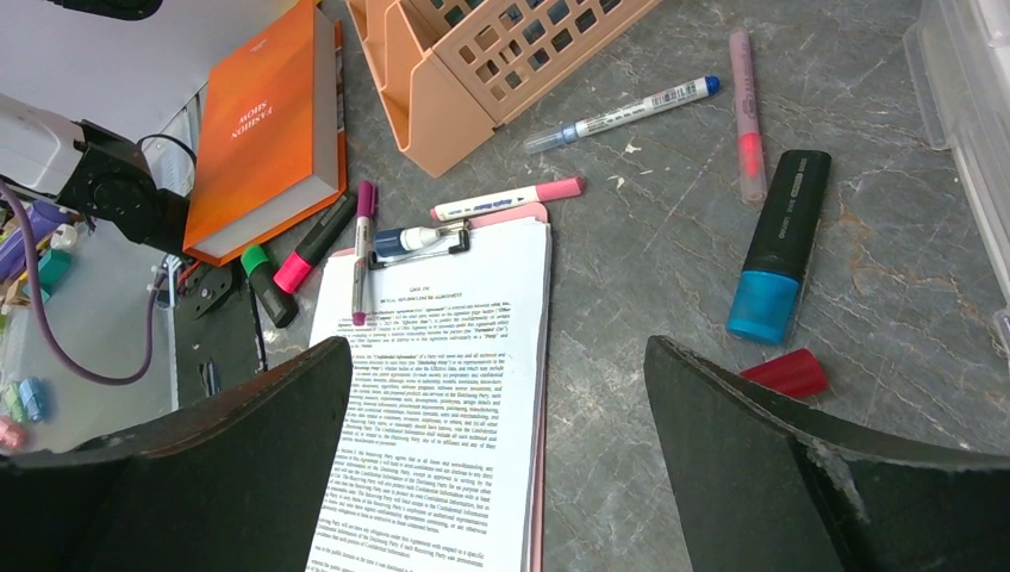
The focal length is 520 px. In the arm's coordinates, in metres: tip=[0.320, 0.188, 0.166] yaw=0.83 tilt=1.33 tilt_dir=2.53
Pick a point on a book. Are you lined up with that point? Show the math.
Book: at (268, 166)
Going straight down, the gripper lands at: (638, 420)
Offset right in the image ≈ -0.309 m
Offset up in the image ≈ 0.251 m
Image right, in the arm's axes = (cos(yaw), sin(yaw)) = (cos(0.83), sin(0.83)) = (0.675, 0.738)
Image up, in the arm's axes = (-sin(yaw), cos(yaw)) = (-0.738, 0.675)
Move = offset right · image right + offset up · image up = -0.309 · (0.675, 0.738) + 0.251 · (-0.738, 0.675) = (-0.394, -0.059) m
Goal = tip + move = (0.320, 0.188) + (-0.394, -0.059) = (-0.074, 0.129) m
Length of the move = √((-0.394)² + (-0.059)²) = 0.398 m
Lined up (within 0.02 m)? 0.398 ≥ 0.02, so no
